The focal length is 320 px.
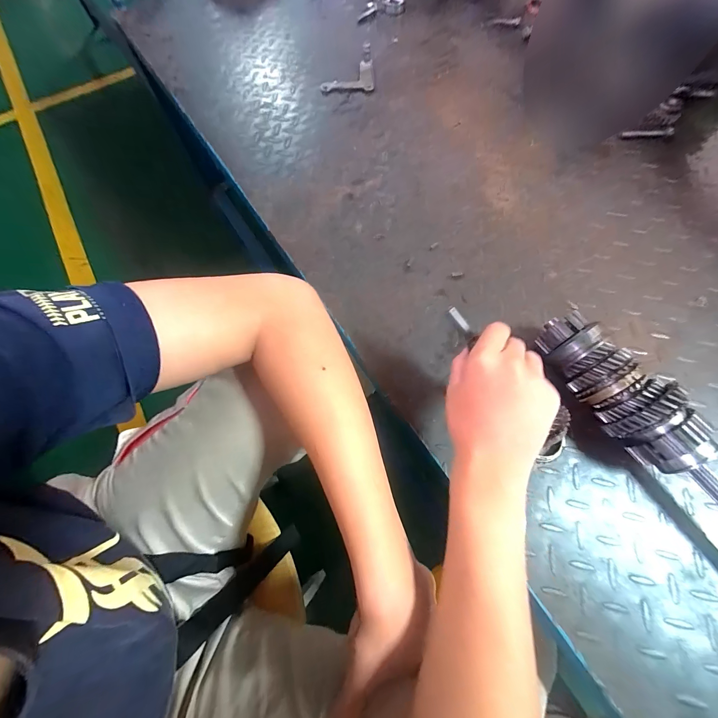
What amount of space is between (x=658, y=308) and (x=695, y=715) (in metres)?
0.404

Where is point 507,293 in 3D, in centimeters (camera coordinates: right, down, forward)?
(20.3, -9.0, 43.4)

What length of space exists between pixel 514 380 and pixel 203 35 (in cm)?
100.4

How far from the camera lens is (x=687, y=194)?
0.469 metres

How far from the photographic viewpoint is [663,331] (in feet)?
1.301

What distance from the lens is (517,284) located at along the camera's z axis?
1.435 ft

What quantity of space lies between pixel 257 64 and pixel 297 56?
0.290 ft

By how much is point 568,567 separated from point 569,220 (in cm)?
45.1

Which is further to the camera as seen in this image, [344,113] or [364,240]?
[344,113]

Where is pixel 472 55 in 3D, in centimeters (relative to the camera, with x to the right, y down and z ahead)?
(22.8, -60.9, 63.7)

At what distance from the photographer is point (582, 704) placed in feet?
1.861

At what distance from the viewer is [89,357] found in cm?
19.2

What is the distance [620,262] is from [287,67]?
2.358ft

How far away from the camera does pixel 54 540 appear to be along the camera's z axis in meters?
0.212

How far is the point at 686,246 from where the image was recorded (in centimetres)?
44.2

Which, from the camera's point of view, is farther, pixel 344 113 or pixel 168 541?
pixel 344 113

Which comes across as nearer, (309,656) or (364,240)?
(309,656)

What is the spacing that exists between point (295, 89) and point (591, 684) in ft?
4.086

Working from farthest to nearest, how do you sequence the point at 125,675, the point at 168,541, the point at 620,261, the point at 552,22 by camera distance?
1. the point at 552,22
2. the point at 620,261
3. the point at 168,541
4. the point at 125,675

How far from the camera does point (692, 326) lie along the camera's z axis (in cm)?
39.6

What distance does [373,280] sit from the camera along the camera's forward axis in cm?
44.1

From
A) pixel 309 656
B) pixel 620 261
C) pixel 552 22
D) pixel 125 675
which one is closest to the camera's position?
pixel 125 675

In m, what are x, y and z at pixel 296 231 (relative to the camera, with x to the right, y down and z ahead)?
(-0.092, -0.189, 0.473)
